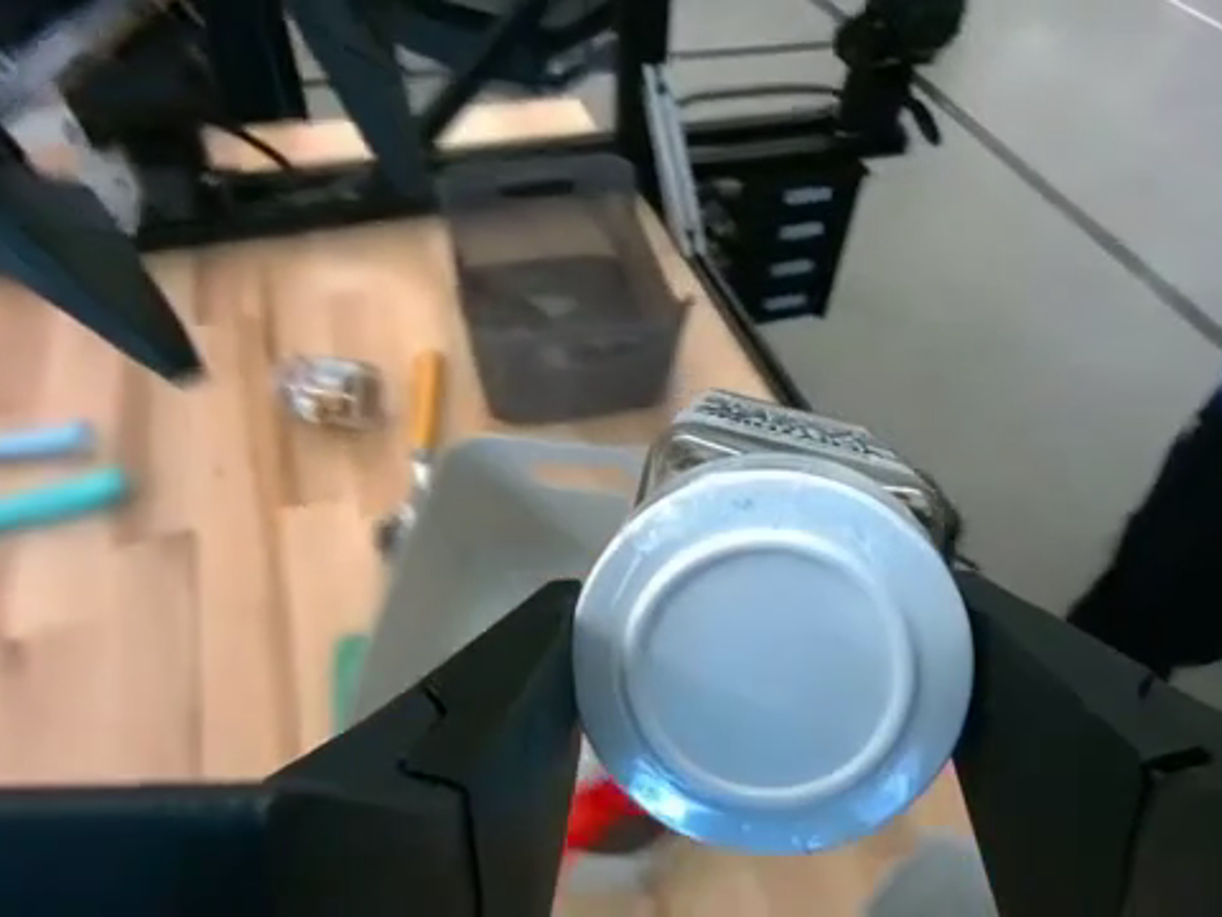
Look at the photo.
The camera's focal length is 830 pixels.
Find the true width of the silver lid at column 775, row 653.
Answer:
1.7 inches.
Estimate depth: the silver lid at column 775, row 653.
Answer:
3.5 inches.
